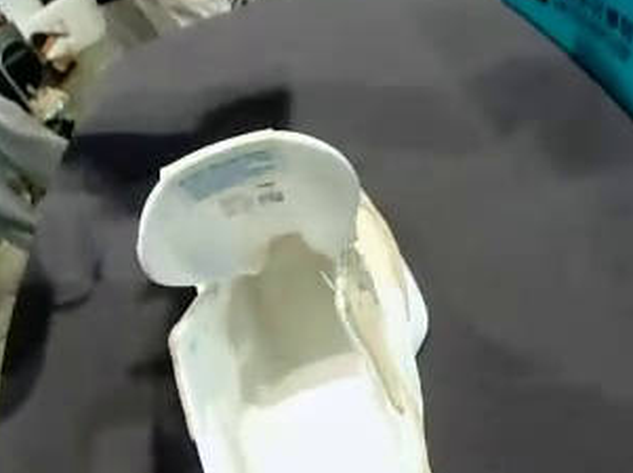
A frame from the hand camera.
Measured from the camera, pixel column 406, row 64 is 455 mm away.
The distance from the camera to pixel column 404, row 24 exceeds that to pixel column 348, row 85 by 74 mm.
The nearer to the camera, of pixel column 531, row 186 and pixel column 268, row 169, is pixel column 268, row 169.
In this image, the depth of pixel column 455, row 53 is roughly 452 mm.
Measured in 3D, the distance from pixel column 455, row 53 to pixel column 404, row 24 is 109 mm.
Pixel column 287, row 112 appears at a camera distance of 444 mm.
